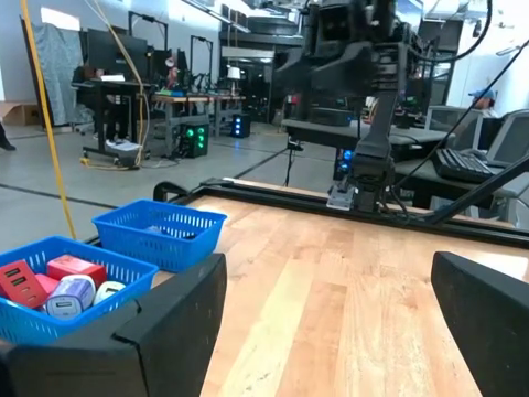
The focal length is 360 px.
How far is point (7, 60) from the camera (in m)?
4.285
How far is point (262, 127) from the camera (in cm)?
510.0
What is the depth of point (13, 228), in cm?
229.8
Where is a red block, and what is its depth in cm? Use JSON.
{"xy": [67, 265], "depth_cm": 36.9}
